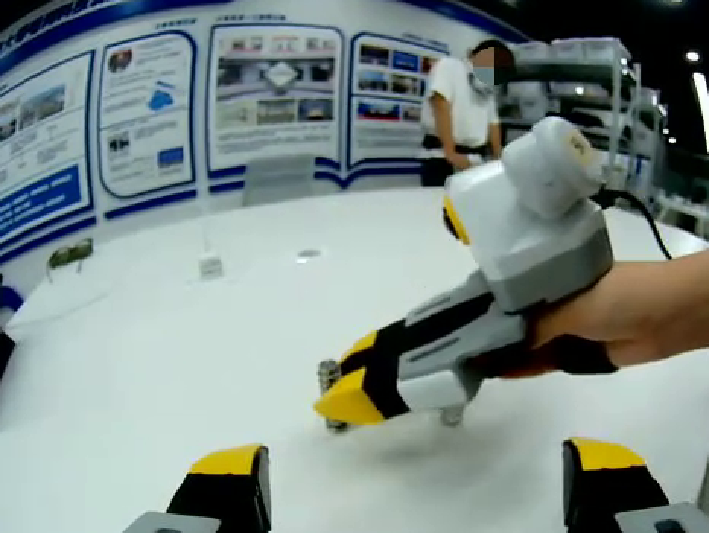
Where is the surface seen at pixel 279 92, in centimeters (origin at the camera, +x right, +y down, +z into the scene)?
(-55.6, -119.0, 195.0)

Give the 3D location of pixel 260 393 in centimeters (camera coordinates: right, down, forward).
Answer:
(-8.2, 10.3, 24.8)

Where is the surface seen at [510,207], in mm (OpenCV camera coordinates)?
(62, -25, 118)

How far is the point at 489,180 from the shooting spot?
12.2cm

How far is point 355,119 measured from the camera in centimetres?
228.5

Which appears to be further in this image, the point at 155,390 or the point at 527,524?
the point at 155,390

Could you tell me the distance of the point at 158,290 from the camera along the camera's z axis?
1.493 feet

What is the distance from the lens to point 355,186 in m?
2.493

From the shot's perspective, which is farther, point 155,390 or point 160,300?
point 160,300

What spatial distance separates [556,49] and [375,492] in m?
2.941

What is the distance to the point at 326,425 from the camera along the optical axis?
8.27 inches

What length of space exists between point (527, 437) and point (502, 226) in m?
0.164

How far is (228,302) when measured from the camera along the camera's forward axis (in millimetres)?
405

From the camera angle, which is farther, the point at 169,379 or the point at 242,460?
the point at 169,379

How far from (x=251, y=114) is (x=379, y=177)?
1143 millimetres

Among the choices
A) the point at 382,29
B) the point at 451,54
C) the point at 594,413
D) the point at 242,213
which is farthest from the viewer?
the point at 451,54

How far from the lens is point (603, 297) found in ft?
0.356

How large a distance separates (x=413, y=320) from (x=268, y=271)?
0.345 metres

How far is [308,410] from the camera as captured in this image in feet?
0.752

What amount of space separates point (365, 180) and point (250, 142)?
965 mm

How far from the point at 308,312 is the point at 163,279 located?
1.020ft

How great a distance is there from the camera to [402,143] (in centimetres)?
254.1

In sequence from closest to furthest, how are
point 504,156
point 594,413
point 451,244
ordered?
point 504,156 → point 594,413 → point 451,244
